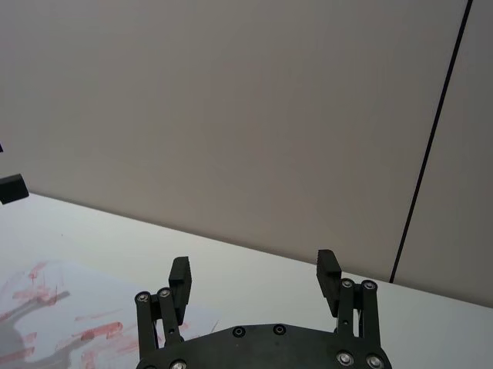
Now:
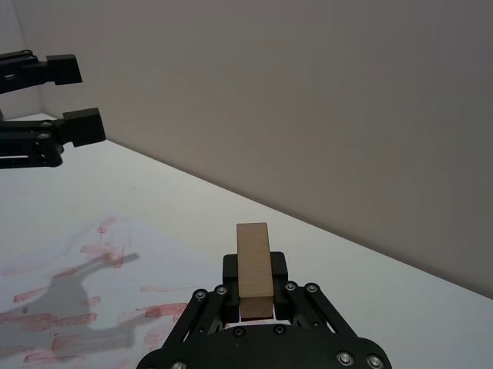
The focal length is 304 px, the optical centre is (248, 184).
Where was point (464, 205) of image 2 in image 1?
[329, 209]
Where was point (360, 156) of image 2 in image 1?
[253, 182]
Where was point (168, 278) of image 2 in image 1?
[100, 306]
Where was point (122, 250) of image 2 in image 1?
[54, 290]
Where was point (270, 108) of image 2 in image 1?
[178, 151]
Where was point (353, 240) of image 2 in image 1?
[260, 250]
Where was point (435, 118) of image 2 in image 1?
[298, 149]
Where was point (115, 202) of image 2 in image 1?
[44, 249]
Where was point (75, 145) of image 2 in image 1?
[7, 203]
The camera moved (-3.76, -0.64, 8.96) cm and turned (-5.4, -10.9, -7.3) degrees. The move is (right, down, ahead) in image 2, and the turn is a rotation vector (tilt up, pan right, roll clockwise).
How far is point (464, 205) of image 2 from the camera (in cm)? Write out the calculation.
Match in image 1: (329, 209)
Lens distortion: small
With the camera's turn undone = (329, 209) rotated by (5.4, 10.9, 7.3) degrees = (392, 196)
Shift in x = 392 - 464 = -72 px
Pixels from centre = 392 - 248 = 144 px
Depth = (focal length * move right - pixels from centre * move ahead) / shift = (304 * (-3.76) - 144 * 8.96) / (-72) = (-1143.04 - 1290.24) / (-72) = -2433.28 / (-72) = 33.8 cm
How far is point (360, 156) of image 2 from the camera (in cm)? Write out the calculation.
Match in image 1: (253, 182)
Lens distortion: small
With the camera's turn undone = (253, 182) rotated by (5.4, 10.9, 7.3) degrees = (314, 157)
Shift in x = 314 - 360 = -46 px
Pixels from centre = 314 - 248 = 66 px
Depth = (focal length * move right - pixels from centre * move ahead) / shift = (304 * (-3.76) - 66 * 8.96) / (-46) = (-1143.04 - 591.36) / (-46) = -1734.4 / (-46) = 37.7 cm
